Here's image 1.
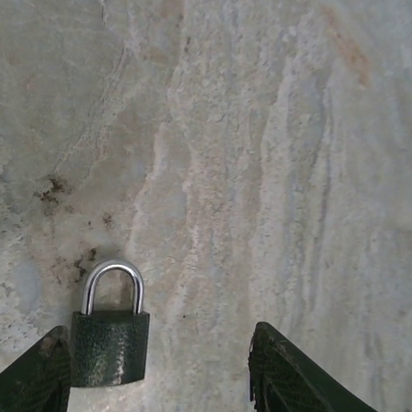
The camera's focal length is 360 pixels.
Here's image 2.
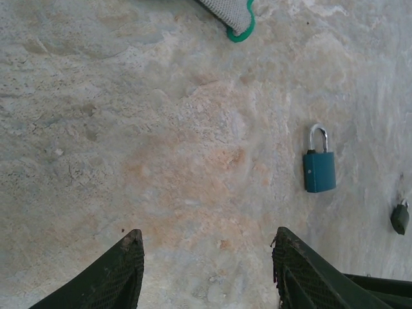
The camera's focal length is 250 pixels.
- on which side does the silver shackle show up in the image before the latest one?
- Left
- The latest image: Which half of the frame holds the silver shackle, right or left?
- Right
